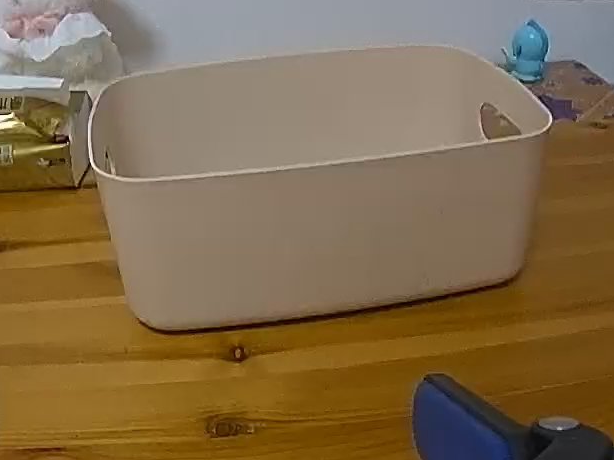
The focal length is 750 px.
Okay, the beige plastic bin at [320, 191] versus the gold tissue pack at [10, 151]: which one's closer to the camera? beige plastic bin
Tell me if the beige plastic bin at [320, 191] would slide into a 580 millimetres opening without touching the sides. (yes/no) Yes
What depth does the camera see the wooden table at [305, 411] at in millimetres? 395
